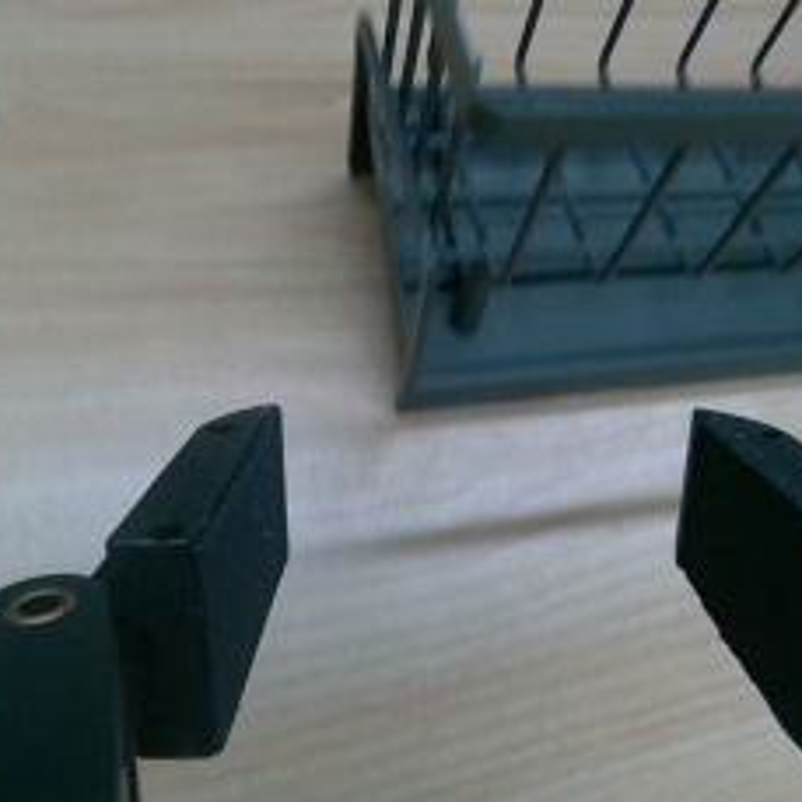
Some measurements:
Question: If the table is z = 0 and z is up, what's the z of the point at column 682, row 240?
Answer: Its height is 2.7 centimetres.

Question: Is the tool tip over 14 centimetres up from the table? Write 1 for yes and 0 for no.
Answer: 0

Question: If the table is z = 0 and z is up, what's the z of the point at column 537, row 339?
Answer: Its height is 1.8 centimetres.

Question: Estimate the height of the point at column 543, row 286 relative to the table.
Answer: It's 2.2 centimetres up.

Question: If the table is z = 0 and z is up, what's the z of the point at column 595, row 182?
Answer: Its height is 3.0 centimetres.

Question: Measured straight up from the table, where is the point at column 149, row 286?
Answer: Its height is 0.0 centimetres.

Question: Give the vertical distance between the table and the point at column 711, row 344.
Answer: Its height is 1.6 centimetres.

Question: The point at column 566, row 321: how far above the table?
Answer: Its height is 1.9 centimetres.

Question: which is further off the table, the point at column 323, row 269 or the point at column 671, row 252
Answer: The point at column 671, row 252 is higher.

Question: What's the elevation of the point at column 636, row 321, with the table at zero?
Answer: Its height is 1.9 centimetres.

